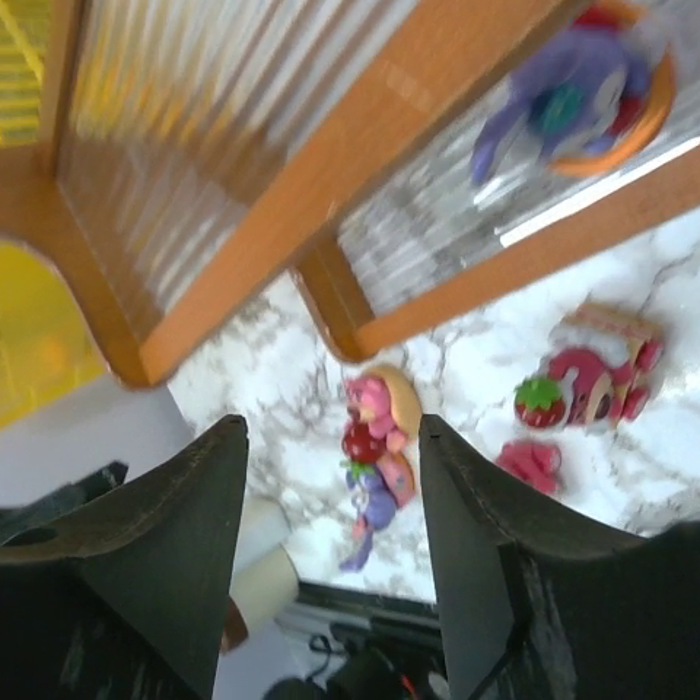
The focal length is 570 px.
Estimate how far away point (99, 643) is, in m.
0.065
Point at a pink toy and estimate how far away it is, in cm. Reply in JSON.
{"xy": [531, 460], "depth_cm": 32.3}
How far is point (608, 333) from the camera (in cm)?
24.7
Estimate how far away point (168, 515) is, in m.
0.087
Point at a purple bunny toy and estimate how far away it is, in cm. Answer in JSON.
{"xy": [566, 91], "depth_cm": 15.4}
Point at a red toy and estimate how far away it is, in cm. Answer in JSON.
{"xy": [592, 382], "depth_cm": 24.3}
